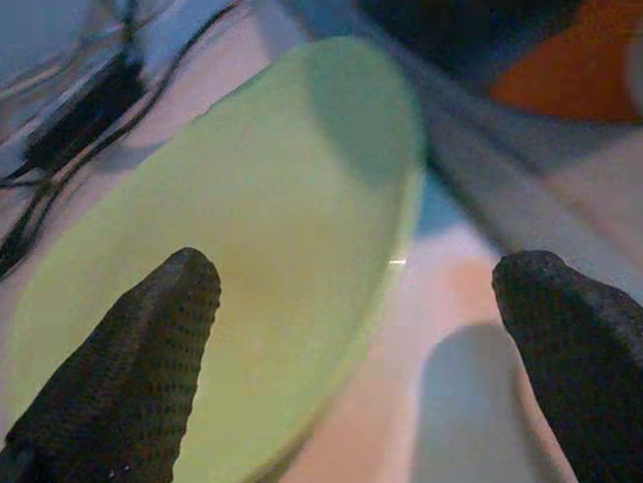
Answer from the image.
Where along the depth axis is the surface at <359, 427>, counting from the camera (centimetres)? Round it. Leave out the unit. 12
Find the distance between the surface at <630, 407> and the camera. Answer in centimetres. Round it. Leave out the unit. 6
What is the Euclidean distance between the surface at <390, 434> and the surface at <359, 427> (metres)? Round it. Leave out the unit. 0.01
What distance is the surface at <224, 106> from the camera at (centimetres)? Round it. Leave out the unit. 27
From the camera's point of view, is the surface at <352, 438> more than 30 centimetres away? No.
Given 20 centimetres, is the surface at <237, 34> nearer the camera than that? No.
